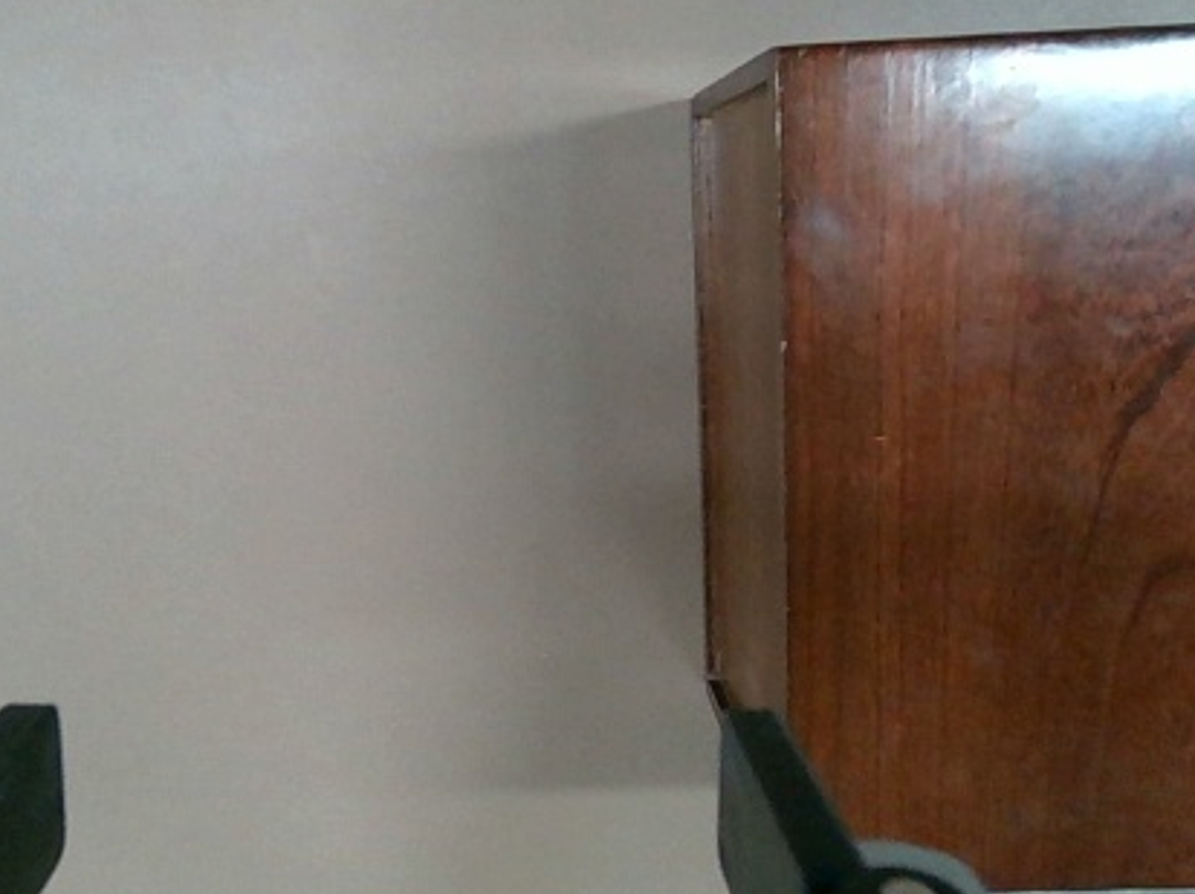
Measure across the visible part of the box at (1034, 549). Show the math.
True size ≈ 34.1 cm
Opposite edges: (1034, 36), (1034, 886)
Apparent size = 886 - 36 = 850 px
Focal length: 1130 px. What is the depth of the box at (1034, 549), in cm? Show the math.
Distance = focal length · true size / apparent size = 1130 · 34.1 / 850 = 45.3 cm
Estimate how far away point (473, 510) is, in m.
0.66
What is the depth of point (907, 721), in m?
0.45
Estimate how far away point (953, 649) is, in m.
0.45
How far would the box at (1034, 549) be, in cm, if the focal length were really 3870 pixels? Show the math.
Distance = focal length · true size / apparent size = 3870 · 34.1 / 850 = 155.3 cm
